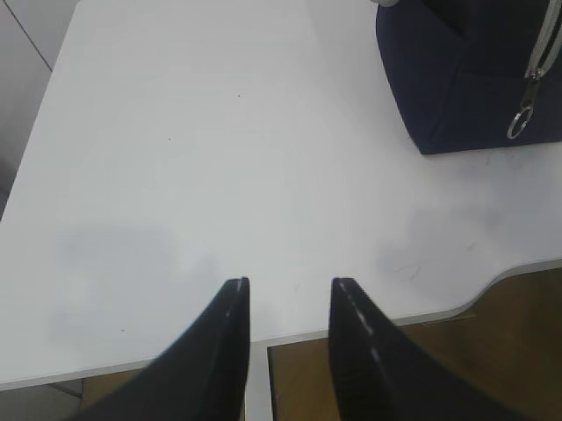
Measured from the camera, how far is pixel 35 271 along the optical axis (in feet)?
1.322

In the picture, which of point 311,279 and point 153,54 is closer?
point 311,279

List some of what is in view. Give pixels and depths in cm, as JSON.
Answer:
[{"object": "rounded cutout", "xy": [518, 264], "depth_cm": 33.5}]

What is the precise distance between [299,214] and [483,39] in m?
0.198

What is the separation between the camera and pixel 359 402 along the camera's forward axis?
83mm

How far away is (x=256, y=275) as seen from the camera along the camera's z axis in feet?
1.195

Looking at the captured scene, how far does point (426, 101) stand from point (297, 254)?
0.574 feet

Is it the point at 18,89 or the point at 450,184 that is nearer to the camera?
the point at 450,184

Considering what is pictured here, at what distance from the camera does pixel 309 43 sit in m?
0.541

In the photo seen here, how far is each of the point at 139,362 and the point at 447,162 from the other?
31.4 centimetres

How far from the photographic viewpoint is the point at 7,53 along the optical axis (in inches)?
26.46

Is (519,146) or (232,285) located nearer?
(232,285)

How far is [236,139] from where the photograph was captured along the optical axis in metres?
0.462

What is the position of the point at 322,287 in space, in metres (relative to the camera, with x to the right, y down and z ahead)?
(0.034, 0.074, 0.350)

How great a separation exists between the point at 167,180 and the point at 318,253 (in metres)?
0.179

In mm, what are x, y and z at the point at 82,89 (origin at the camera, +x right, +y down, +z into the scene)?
(-256, -137, 561)

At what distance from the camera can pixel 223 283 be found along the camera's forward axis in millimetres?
363

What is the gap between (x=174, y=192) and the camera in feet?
1.419
